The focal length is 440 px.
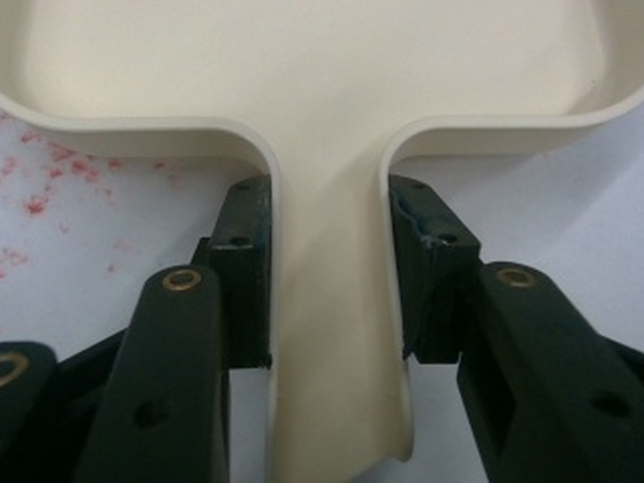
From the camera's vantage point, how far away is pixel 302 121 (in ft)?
0.371

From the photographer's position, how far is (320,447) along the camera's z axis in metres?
0.092

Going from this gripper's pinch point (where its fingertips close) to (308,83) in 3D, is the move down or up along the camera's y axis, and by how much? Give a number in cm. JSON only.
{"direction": "up", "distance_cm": 3.8}

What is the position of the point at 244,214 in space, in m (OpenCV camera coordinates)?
(-0.015, -0.005, 0.083)

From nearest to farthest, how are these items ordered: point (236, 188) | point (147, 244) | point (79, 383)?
1. point (79, 383)
2. point (236, 188)
3. point (147, 244)

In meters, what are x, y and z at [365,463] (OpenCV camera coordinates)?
(0.009, 0.047, 0.093)

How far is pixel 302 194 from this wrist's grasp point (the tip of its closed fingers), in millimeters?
9

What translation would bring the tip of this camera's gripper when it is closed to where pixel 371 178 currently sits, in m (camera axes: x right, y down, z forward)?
(0.012, -0.011, 0.001)

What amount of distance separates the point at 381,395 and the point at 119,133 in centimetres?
7.9

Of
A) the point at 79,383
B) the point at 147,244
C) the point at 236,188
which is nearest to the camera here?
the point at 79,383

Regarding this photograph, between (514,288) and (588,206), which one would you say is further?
(588,206)

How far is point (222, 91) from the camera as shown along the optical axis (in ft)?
0.376

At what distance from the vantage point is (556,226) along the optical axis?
5.07 inches

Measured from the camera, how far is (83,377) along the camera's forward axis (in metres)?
0.062

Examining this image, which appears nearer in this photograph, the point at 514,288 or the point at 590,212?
the point at 514,288

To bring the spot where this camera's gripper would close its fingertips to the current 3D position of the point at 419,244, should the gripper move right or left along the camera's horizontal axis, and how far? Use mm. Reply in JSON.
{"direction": "right", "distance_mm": 17}

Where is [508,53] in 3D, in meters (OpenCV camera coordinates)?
(0.051, -0.052, 0.122)

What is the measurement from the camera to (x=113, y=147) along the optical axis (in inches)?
3.94

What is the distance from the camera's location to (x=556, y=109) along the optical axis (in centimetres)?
11.9

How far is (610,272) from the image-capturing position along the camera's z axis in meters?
0.127

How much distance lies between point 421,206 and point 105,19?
102 millimetres

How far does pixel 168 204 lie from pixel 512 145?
0.307 feet

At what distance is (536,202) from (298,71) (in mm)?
78

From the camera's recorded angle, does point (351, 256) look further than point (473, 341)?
Yes

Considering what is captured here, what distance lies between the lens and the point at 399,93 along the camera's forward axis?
4.62 inches

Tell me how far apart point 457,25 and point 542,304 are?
0.300ft

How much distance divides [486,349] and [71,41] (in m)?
0.127
